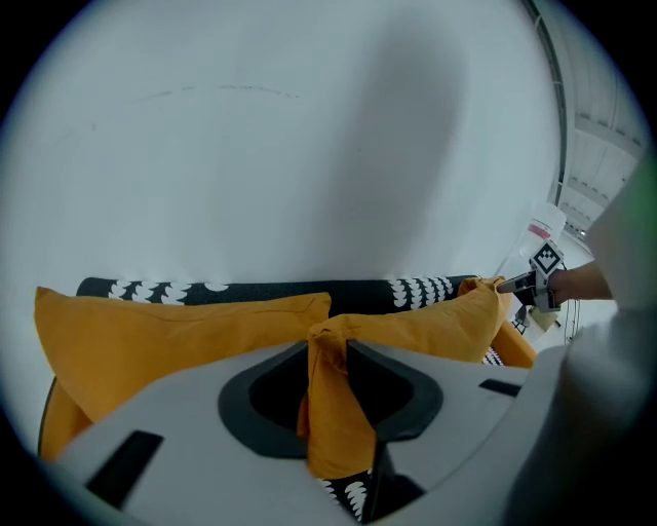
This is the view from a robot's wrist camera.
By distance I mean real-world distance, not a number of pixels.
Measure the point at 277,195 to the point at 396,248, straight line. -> Around 26.8 centimetres.
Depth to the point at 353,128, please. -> Estimated at 18.1 centimetres.
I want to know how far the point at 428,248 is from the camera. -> It's roughly 37.2 centimetres from the lens.
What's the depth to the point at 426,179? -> Roughly 25.9 centimetres from the viewpoint.
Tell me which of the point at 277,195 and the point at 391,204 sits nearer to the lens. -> The point at 277,195.
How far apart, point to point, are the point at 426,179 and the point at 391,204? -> Close to 9.9 centimetres.
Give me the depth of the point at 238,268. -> It's about 24.5 centimetres away.
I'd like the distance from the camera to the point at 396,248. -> Somewhere near 33.3 centimetres.
